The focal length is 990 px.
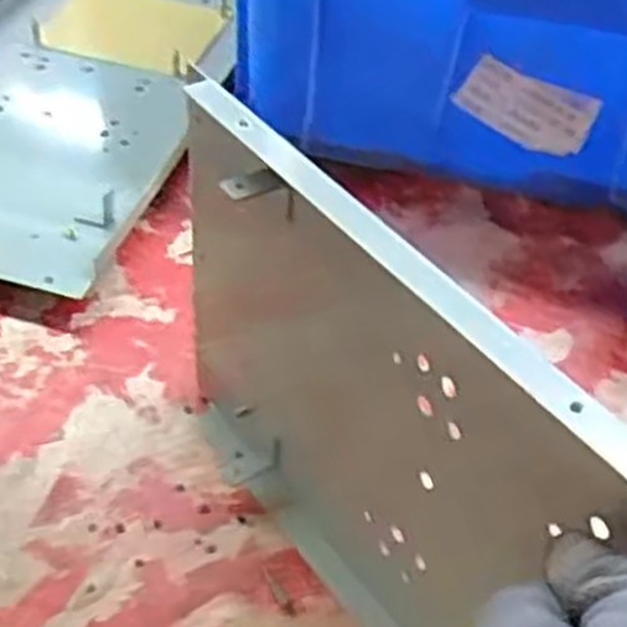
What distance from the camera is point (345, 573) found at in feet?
1.51

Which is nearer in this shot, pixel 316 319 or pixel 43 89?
pixel 316 319

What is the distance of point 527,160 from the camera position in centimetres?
65.1

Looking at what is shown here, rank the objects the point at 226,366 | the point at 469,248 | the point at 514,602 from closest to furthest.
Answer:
the point at 514,602
the point at 226,366
the point at 469,248

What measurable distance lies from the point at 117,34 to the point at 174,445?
1.288 ft

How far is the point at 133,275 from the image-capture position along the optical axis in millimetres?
588

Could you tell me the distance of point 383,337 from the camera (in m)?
0.61

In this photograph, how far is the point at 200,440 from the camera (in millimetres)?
508

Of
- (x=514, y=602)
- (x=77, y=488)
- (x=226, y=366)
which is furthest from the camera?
(x=226, y=366)

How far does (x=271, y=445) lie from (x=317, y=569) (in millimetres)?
64

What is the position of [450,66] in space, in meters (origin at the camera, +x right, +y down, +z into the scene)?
(0.084, -0.152, 0.614)

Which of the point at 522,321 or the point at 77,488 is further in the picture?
the point at 522,321

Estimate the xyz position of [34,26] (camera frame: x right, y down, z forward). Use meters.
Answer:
(-0.208, -0.214, 0.730)

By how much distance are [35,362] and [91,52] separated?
1.029 ft

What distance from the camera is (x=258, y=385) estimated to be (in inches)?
21.56

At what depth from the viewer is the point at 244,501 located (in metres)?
0.48

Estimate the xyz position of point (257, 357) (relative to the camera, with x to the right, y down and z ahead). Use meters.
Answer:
(-0.033, 0.025, 0.566)

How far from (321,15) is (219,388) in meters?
0.25

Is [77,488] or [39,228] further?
[39,228]

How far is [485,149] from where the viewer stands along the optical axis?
25.73 inches

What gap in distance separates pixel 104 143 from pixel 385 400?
26.8 centimetres

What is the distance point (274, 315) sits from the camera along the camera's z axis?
594 mm

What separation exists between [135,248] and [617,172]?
30.8 cm
